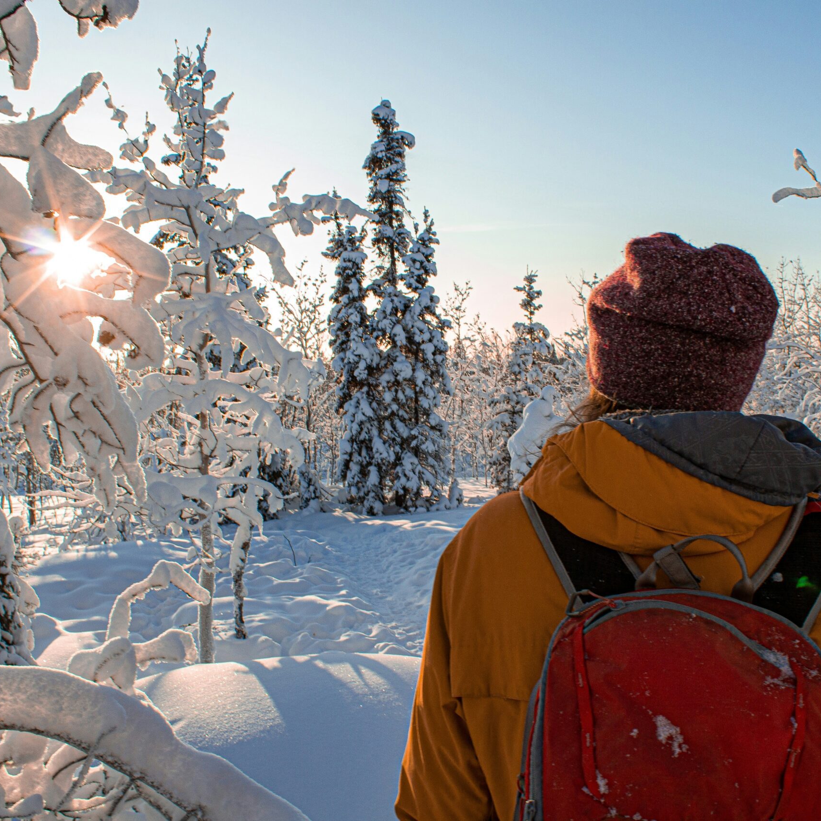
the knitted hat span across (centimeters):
23.1
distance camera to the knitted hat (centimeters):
84.9
